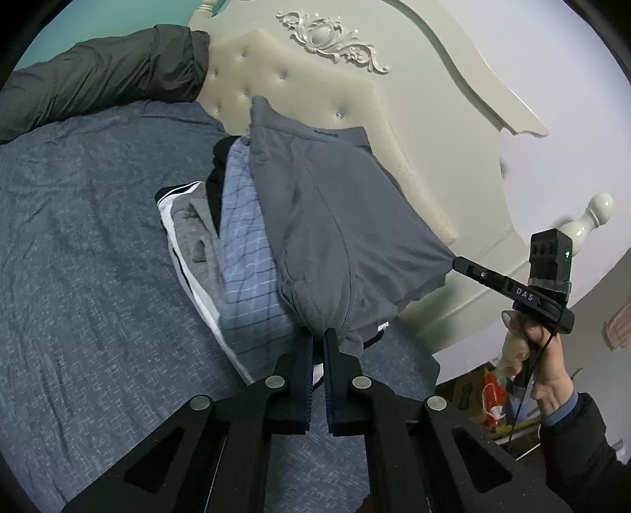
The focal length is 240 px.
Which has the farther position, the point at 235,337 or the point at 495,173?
the point at 495,173

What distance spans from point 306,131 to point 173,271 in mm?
286

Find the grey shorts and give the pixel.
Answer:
(335, 221)

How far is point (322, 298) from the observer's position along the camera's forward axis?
0.133m

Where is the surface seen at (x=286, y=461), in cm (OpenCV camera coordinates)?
(-3.9, 27.1, 23.5)

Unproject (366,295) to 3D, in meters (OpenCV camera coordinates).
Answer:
(0.034, 0.026, 0.158)

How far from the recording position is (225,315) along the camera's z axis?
12.8 cm

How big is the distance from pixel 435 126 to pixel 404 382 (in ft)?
1.616

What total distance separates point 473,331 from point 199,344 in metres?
0.537

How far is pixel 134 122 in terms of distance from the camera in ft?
1.546

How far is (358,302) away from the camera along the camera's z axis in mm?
151

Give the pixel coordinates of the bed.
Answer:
[78, 256]

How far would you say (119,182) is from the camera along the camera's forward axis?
36.5cm

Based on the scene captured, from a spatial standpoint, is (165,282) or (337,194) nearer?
(337,194)

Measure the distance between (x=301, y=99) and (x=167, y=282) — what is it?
1.547 ft

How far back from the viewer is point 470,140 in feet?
1.118

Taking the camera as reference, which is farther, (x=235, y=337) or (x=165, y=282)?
(x=165, y=282)

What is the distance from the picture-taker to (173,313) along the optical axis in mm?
300

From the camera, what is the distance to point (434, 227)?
1.407 feet
